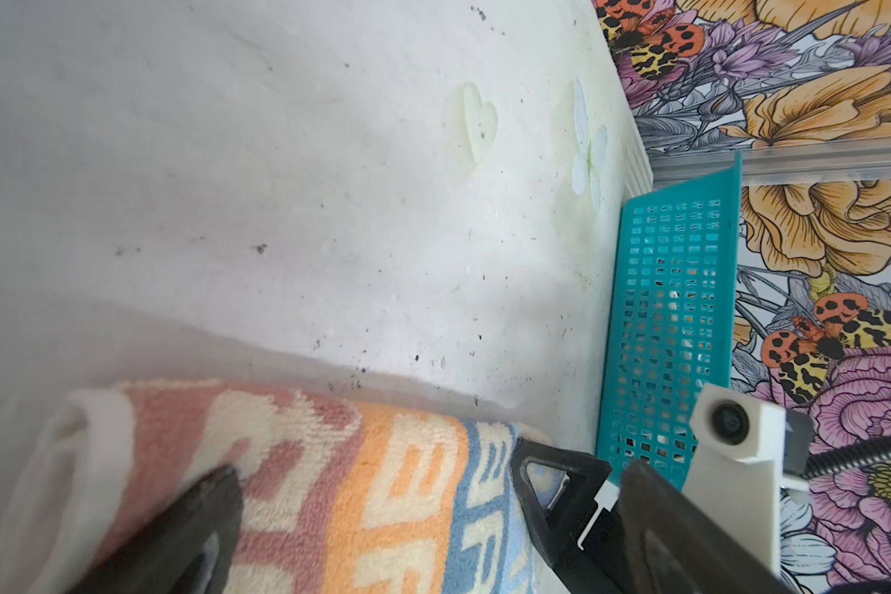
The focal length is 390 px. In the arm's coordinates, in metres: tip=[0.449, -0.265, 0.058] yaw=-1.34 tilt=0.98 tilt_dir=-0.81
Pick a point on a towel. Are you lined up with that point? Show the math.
Towel: at (348, 502)
Spot straight below the gripper: (348, 452)
Offset right in the image ≈ 0.001 m
Offset up in the image ≈ -0.014 m
Image right, in the arm's axes = (cos(yaw), sin(yaw)) = (cos(-1.34), sin(-1.34)) = (0.229, -0.973)
Image up, in the arm's axes = (-sin(yaw), cos(yaw)) = (0.973, 0.229)
Move = offset right * image right + offset up * image up = 0.001 * (0.229, -0.973) + (-0.014) * (0.973, 0.229) = (-0.013, -0.004) m
New position = tip + move = (0.449, -0.265) + (-0.013, -0.004) = (0.436, -0.269) m
Length of the move = sqrt((-0.013)^2 + (-0.004)^2) = 0.014 m
Lined up (within 0.02 m)? 0.014 < 0.02, so yes
